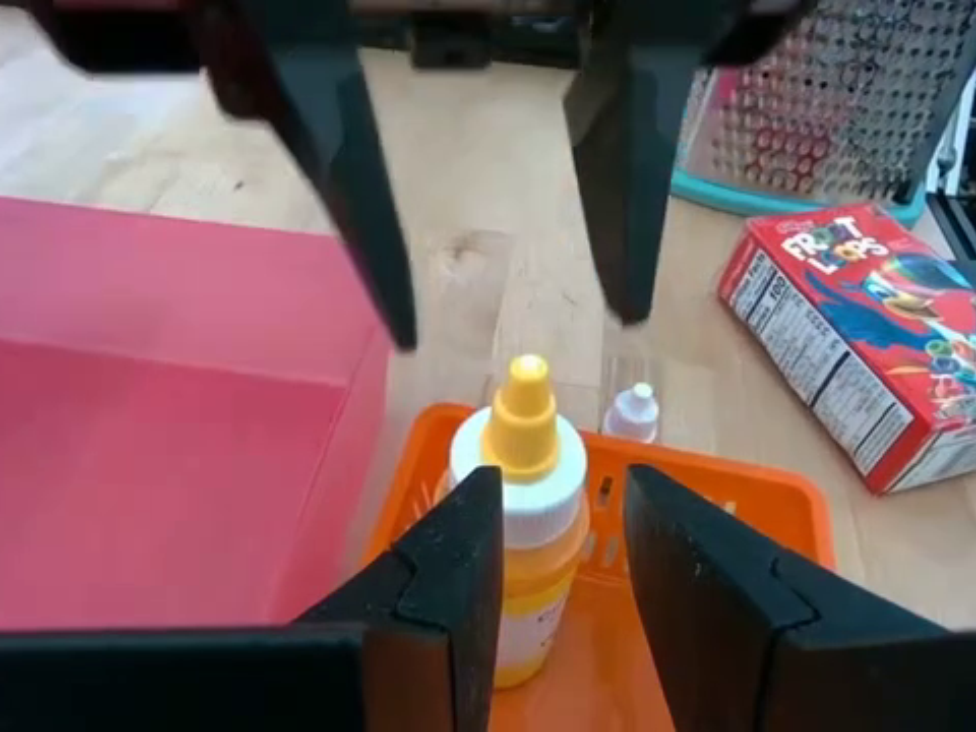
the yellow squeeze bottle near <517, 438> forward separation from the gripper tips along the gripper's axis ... 11 mm
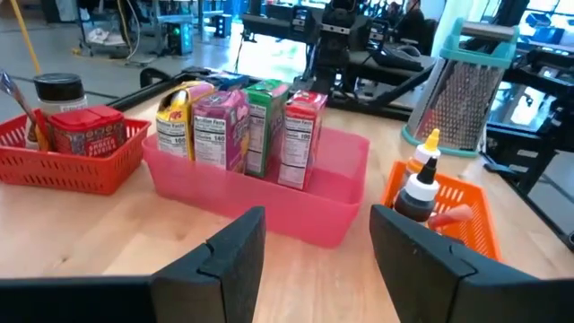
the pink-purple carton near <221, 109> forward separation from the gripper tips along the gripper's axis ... 208 mm
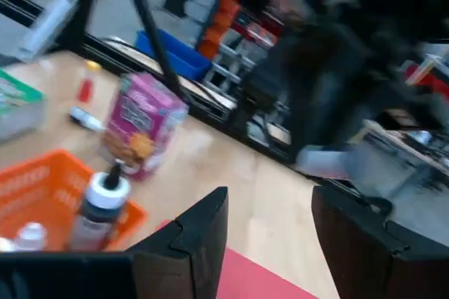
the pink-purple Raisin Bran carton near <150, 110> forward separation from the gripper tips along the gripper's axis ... 204 mm
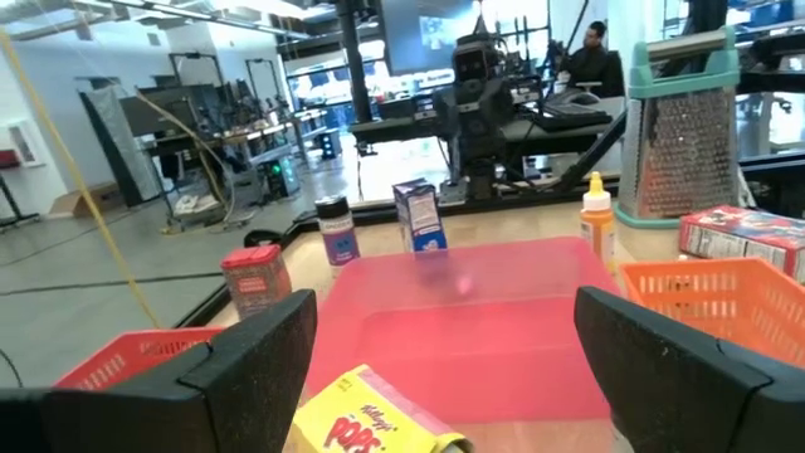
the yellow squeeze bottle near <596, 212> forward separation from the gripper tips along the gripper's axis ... 322 mm
